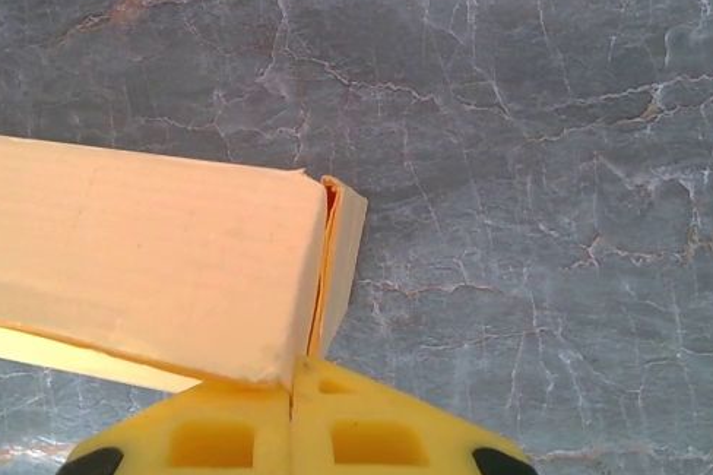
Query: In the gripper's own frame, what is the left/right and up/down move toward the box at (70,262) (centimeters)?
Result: 3.6 centimetres to the left, then 2.0 centimetres up
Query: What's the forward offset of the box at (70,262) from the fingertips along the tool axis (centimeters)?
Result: 0.5 centimetres
